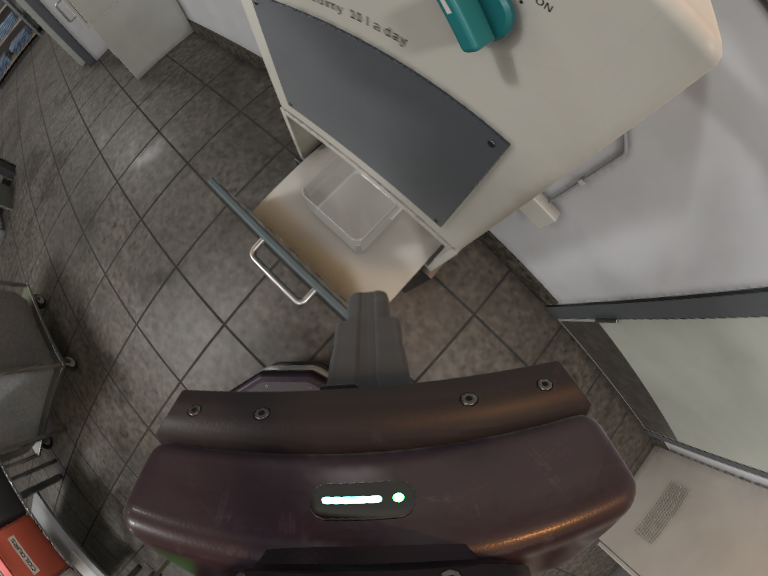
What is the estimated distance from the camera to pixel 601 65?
8.2cm

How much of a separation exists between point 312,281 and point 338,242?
17.9cm

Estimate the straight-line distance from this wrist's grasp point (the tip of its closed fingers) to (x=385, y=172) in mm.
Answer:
239

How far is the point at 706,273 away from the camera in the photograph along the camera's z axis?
35.0 centimetres

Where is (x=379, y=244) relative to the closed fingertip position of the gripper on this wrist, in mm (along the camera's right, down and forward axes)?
(-1, -91, 403)

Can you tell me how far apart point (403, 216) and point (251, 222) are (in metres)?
0.285

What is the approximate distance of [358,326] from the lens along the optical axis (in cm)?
12.6

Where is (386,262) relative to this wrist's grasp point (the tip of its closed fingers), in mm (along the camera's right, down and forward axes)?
(12, -57, 401)

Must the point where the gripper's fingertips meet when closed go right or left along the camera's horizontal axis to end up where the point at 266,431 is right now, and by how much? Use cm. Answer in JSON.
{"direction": "left", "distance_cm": 1.9}

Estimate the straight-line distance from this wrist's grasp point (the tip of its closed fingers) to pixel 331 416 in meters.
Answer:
0.099

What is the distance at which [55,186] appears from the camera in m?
0.976

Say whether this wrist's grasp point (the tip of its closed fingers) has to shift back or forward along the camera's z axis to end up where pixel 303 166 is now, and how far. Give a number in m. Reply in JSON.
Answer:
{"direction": "forward", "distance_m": 0.409}

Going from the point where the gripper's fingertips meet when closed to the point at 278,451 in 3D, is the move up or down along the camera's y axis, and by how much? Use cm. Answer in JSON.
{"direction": "down", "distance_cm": 2.5}

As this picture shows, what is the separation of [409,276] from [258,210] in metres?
0.322

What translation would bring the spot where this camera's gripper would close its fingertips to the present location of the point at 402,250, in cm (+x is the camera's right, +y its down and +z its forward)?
(4.2, -8.0, 40.4)

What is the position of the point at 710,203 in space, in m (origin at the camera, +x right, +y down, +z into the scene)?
(0.504, -0.130, 0.269)

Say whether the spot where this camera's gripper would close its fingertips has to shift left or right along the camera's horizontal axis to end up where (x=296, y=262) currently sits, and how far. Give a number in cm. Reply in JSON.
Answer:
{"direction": "left", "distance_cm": 11.0}

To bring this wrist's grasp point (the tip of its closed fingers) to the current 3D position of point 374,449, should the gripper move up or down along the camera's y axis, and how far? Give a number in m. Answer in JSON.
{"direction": "down", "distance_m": 0.023}

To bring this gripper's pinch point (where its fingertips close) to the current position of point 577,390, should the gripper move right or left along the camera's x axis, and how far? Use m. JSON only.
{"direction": "right", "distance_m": 0.056}

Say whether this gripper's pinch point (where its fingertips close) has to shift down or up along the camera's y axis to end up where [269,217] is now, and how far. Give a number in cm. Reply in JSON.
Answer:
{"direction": "up", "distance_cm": 14.8}
